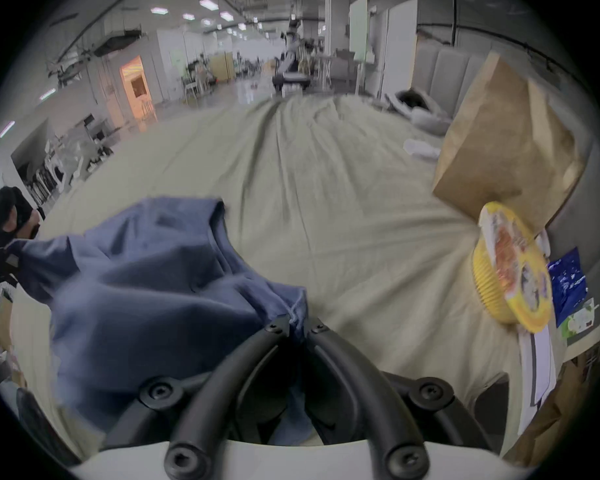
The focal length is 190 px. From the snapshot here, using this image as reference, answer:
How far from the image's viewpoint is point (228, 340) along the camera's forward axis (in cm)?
13.2

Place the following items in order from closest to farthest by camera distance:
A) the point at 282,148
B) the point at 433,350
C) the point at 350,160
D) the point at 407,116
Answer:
1. the point at 433,350
2. the point at 350,160
3. the point at 282,148
4. the point at 407,116

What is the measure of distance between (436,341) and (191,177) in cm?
41.7

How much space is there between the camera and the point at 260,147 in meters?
0.331

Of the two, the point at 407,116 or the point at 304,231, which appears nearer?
the point at 304,231

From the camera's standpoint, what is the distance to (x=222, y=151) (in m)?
0.334

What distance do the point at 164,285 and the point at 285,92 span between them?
3271 mm

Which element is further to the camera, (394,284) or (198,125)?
(198,125)

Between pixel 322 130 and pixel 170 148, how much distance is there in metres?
0.398

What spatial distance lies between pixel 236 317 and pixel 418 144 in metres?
0.469

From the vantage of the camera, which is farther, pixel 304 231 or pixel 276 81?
pixel 276 81

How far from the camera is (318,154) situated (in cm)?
30.7

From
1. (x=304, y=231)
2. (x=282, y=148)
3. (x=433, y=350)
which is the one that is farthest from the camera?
(x=282, y=148)

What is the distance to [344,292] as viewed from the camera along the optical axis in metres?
0.168

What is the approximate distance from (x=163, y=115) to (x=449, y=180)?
5.803m

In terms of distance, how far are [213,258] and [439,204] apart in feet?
1.048

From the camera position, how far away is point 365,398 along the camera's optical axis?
0.138ft

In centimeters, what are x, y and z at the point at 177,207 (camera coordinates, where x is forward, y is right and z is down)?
(21.7, -16.8, -4.5)

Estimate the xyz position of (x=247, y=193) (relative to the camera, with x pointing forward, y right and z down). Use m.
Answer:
(0.250, -0.073, -0.066)

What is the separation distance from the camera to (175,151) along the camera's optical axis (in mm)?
367

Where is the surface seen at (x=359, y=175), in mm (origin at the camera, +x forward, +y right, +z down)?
(271, 93, -101)

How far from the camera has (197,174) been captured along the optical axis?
0.943 feet

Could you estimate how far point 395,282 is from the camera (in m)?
0.171
